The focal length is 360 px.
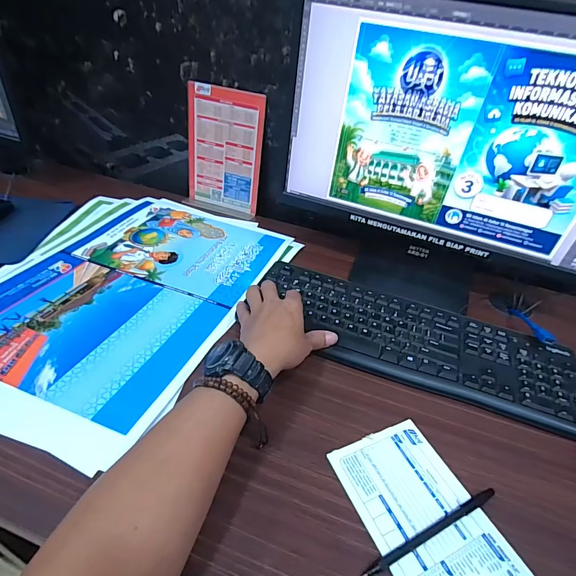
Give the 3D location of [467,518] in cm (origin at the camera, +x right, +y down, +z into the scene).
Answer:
(16.2, 20.8, 30.7)

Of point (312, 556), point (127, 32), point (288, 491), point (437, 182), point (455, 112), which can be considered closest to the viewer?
point (312, 556)

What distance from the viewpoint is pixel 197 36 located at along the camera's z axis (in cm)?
64.0

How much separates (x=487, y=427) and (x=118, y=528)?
368mm

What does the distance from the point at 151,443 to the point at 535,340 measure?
0.499m

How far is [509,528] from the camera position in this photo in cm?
30.3

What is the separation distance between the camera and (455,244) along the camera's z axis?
0.549m

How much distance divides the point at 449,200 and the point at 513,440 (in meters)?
0.327

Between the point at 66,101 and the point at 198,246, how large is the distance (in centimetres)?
48.7

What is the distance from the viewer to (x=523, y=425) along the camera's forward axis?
1.279 ft

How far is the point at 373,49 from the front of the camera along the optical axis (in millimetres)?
476

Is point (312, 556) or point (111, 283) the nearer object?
point (312, 556)

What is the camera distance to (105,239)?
0.612 metres

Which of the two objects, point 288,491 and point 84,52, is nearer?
point 288,491

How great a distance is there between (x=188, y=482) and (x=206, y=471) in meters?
0.017

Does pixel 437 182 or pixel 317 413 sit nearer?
pixel 317 413

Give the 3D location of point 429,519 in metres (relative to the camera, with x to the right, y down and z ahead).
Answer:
(0.126, 0.207, 0.304)

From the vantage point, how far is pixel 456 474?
1.112 ft

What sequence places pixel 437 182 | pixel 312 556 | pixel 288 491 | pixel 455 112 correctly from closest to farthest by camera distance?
pixel 312 556
pixel 288 491
pixel 455 112
pixel 437 182

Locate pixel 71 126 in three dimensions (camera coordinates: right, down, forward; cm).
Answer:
(-47.7, -35.1, 83.0)

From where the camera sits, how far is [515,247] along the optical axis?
521mm

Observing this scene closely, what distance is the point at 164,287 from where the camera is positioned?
1.742 feet

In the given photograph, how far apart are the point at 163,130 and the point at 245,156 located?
18.8 centimetres
